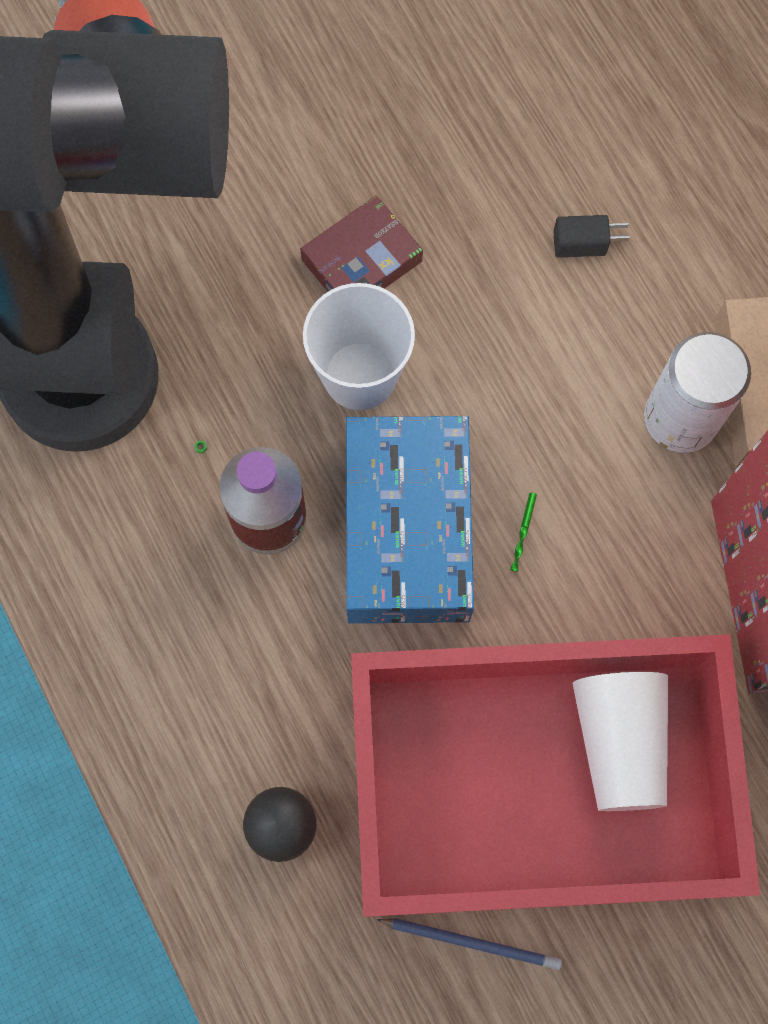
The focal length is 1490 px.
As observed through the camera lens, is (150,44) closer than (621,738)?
Yes

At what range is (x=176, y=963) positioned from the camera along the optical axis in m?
1.181

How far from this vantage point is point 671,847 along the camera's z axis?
120.4 cm

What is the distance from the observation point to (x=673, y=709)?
123.4 centimetres

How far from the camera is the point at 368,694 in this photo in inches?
45.80

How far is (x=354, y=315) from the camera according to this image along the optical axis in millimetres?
1274

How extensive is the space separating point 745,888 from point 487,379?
1.571 ft

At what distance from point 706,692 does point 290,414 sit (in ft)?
1.395

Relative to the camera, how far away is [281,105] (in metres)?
1.384

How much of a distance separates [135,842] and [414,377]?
461 millimetres

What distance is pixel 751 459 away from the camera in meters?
1.148

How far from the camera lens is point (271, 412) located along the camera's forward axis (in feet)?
4.278

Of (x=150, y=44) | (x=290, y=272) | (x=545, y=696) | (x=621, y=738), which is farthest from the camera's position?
(x=290, y=272)

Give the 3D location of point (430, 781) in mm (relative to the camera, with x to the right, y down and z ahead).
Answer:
(38, 220, 1217)

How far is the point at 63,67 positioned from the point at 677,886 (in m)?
0.729

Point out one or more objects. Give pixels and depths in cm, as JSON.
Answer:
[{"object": "box", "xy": [408, 520], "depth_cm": 121.6}]

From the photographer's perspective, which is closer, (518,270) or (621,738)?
(621,738)

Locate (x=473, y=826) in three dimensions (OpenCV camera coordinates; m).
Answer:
(0.073, 0.255, 1.208)
